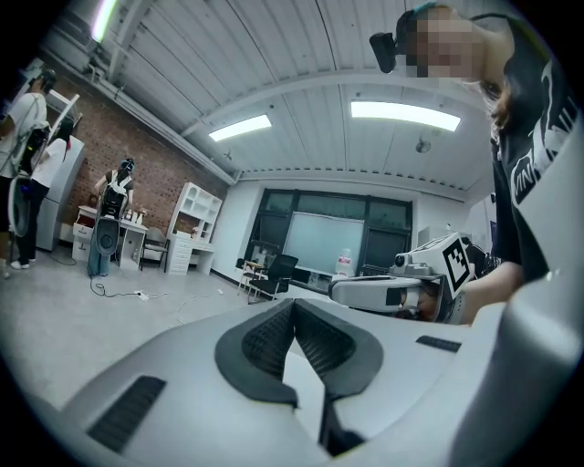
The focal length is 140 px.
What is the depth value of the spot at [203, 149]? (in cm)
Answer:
about 271.5 cm
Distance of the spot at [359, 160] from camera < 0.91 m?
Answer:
no
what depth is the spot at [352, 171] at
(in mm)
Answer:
about 2563 mm
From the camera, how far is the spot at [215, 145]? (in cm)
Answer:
about 256.0 cm
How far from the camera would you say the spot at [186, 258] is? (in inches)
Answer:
about 92.3 in
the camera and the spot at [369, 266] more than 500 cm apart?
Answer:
no
